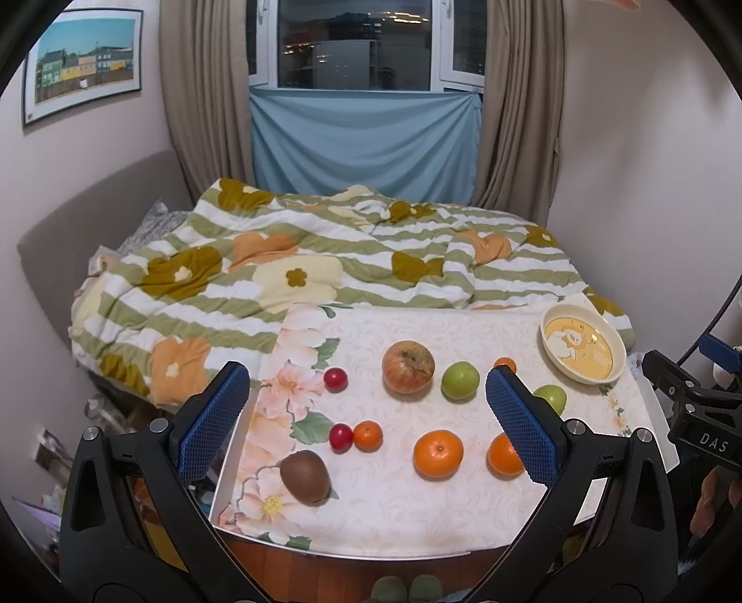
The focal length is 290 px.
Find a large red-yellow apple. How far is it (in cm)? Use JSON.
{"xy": [407, 367], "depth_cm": 34.5}
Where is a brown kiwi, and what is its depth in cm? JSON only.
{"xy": [304, 477], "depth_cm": 24.3}
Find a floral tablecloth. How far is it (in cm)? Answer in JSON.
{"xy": [393, 506], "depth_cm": 24.9}
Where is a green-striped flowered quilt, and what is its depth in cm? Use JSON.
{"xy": [324, 269], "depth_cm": 87.6}
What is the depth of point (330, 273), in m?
0.873
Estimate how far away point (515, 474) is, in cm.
26.4
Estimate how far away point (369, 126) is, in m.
1.411
